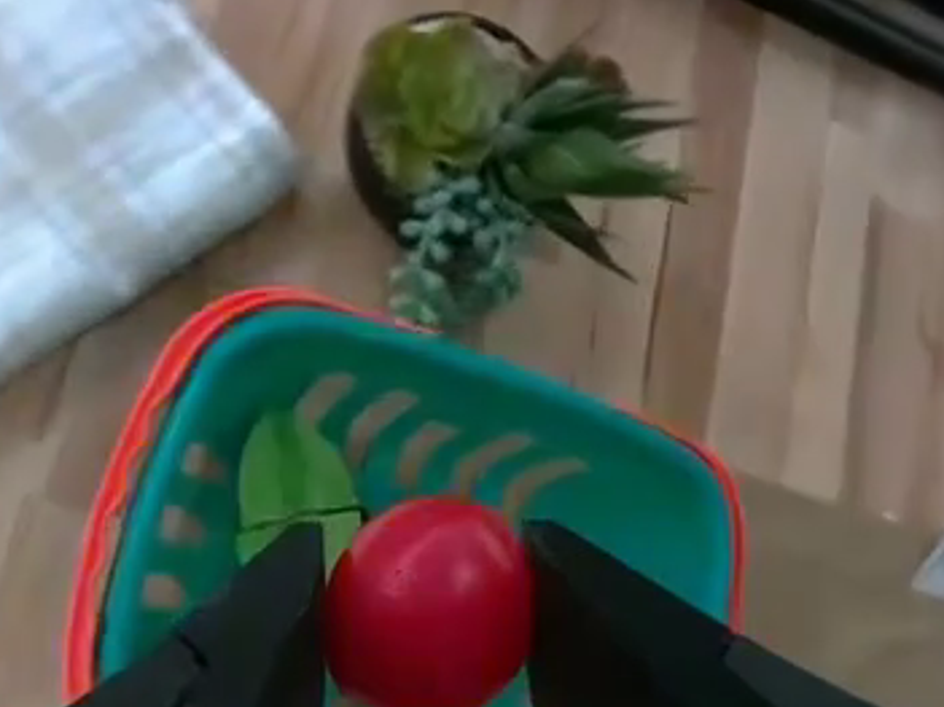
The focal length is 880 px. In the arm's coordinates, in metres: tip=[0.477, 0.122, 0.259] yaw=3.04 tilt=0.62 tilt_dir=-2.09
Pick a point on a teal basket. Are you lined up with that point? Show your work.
Teal basket: at (644, 474)
Where the gripper would land if lowered straight down: (438, 568)
Offset right in the picture ~ 0.165 m
Offset up in the picture ~ 0.045 m
Picture right, in the arm's axes = (cos(yaw), sin(yaw)) = (cos(3.04), sin(3.04)) = (-0.995, 0.101)
Picture up, in the arm's axes = (-sin(yaw), cos(yaw)) = (-0.101, -0.995)
Move = offset right * picture right + offset up * picture up = 0.165 * (-0.995, 0.101) + 0.045 * (-0.101, -0.995) = (-0.169, -0.028) m
Goal = tip + move = (0.477, 0.122) + (-0.169, -0.028) = (0.308, 0.094) m
Distance to move = sqrt((-0.169)**2 + (-0.028)**2) = 0.171 m
Lined up (within 0.02 m)? 0.171 >= 0.02, so no
